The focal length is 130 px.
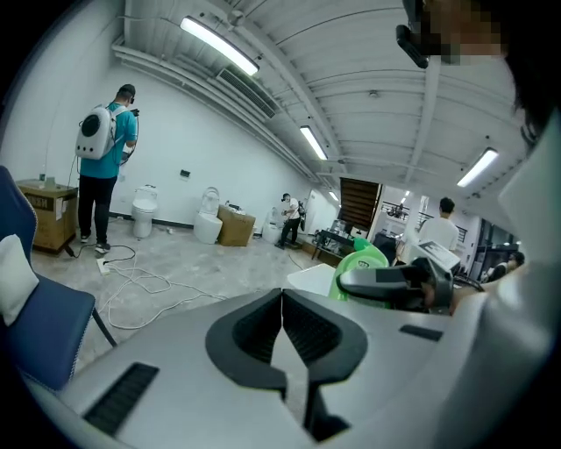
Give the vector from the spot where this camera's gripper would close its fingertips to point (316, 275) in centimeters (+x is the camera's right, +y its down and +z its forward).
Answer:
(28.0, 35.2, 86.4)

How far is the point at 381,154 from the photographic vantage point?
243.2 centimetres

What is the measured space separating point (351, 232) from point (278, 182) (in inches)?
119.23

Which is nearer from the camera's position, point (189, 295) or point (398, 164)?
point (189, 295)

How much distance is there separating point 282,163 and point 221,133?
210.1cm

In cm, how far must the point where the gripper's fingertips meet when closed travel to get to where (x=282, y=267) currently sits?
240.7

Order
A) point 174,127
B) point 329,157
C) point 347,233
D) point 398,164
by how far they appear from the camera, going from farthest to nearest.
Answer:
point 347,233
point 329,157
point 398,164
point 174,127

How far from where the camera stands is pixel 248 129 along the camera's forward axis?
2725 millimetres

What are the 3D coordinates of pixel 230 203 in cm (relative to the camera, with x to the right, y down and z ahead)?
(-121.7, -52.2, 315.7)

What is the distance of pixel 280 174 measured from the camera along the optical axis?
4.065 metres

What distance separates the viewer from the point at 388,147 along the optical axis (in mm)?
2108

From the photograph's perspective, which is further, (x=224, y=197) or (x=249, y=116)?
(x=224, y=197)

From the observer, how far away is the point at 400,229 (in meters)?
6.462

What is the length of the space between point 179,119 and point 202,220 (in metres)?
1.982

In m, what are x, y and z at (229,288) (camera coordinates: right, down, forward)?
(-0.546, 0.702, 1.292)

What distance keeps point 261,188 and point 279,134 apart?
158.7cm

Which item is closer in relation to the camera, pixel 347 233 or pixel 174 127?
pixel 174 127

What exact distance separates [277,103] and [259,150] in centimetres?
147.9

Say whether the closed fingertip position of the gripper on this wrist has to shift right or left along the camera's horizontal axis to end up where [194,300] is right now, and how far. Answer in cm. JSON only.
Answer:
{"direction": "left", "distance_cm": 75.2}

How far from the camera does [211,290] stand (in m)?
1.156

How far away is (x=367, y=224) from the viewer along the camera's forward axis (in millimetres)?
4421

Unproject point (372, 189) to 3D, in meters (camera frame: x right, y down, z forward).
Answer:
(3.098, -1.138, 3.812)

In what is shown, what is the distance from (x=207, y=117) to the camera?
81.04 inches

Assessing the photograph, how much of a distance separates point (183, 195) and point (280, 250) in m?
2.619

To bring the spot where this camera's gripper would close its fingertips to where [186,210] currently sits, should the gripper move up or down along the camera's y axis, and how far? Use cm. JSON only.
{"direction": "up", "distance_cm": 32.6}

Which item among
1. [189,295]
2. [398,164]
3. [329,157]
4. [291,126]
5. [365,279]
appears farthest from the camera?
[329,157]

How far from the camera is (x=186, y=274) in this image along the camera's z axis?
120.4 cm
